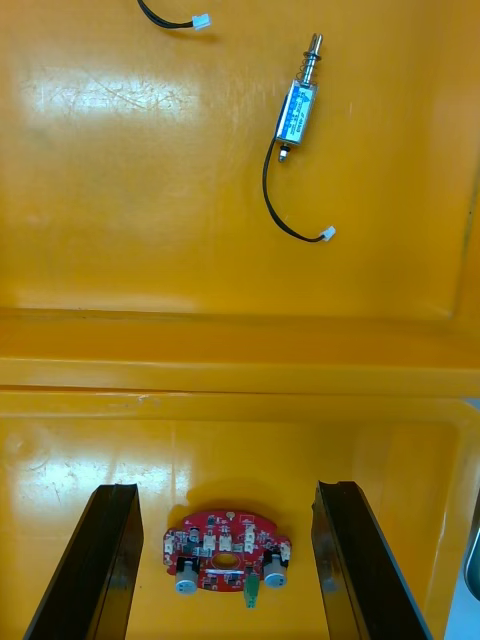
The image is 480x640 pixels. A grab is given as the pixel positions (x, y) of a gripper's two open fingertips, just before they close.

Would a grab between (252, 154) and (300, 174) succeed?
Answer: No

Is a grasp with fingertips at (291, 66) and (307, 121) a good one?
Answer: No

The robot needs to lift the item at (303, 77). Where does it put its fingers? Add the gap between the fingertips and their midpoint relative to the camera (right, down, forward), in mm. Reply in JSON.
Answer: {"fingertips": [[267, 83], [330, 105]], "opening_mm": 36, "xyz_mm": [37, -115, 208]}

